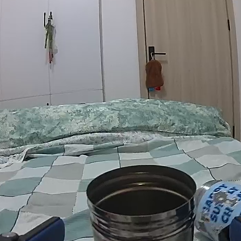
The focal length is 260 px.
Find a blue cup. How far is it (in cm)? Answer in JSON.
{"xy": [225, 204], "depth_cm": 29.6}
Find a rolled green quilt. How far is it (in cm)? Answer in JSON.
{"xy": [44, 124], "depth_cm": 90.1}
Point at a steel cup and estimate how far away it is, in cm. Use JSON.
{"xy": [141, 228], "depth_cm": 12.4}
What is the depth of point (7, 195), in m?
0.501
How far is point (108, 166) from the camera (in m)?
0.694
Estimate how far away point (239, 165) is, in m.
0.582
